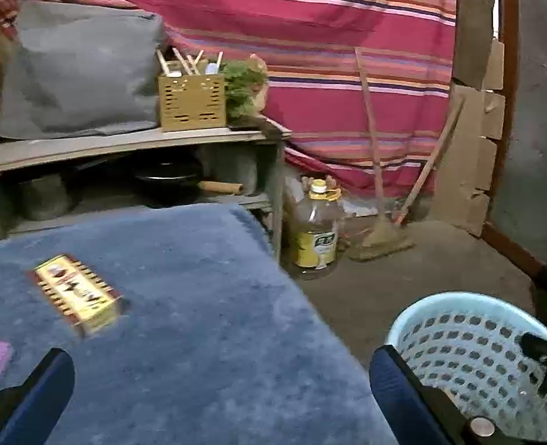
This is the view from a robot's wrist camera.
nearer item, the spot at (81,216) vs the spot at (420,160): spot at (81,216)
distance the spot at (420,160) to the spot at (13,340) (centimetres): 165.1
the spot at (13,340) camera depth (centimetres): 27.4
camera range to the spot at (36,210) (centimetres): 79.6
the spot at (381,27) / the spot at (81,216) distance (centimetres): 129.2
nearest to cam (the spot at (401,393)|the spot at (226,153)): spot at (401,393)
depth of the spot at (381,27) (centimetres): 127.1
